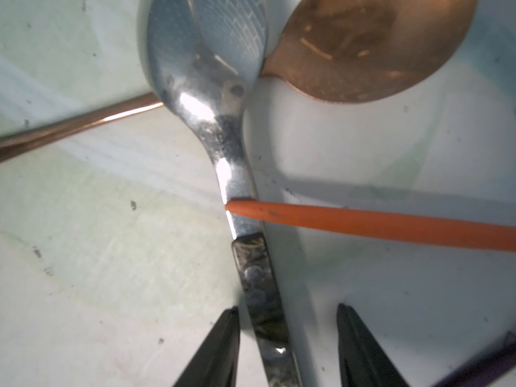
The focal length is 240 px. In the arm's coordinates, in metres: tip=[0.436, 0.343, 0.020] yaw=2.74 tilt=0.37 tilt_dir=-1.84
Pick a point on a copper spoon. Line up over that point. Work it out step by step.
Copper spoon: at (377, 26)
Where the gripper would land: (279, 313)
Offset right in the picture ≈ 0.029 m
Offset up in the picture ≈ 0.094 m
Picture right, in the arm's axes = (cos(yaw), sin(yaw)) = (cos(2.74), sin(2.74)) = (-0.920, 0.391)
Picture up, in the arm's axes = (-sin(yaw), cos(yaw)) = (-0.391, -0.920)
Move = offset right × picture right + offset up × picture up = 0.029 × (-0.920, 0.391) + 0.094 × (-0.391, -0.920) = (-0.063, -0.075) m
Target = tip + move = (0.436, 0.343) + (-0.063, -0.075) = (0.373, 0.268) m
Length of the move = √((-0.063)² + (-0.075)²) = 0.098 m
Lined up before moving (within 0.02 m)? 0.098 ≥ 0.02, so no
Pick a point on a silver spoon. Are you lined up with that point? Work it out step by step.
Silver spoon: at (203, 36)
Where the gripper would land: (279, 313)
Offset right in the picture ≈ -0.024 m
Offset up in the picture ≈ 0.092 m
Picture right, in the arm's axes = (cos(yaw), sin(yaw)) = (cos(2.74), sin(2.74)) = (-0.920, 0.391)
Picture up, in the arm's axes = (-sin(yaw), cos(yaw)) = (-0.391, -0.920)
Move = offset right × picture right + offset up × picture up = -0.024 × (-0.920, 0.391) + 0.092 × (-0.391, -0.920) = (-0.014, -0.094) m
Target = tip + move = (0.436, 0.343) + (-0.014, -0.094) = (0.422, 0.249) m
Length of the move = √((-0.014)² + (-0.094)²) = 0.095 m
Lined up (within 0.02 m)? 0.095 ≥ 0.02, so no
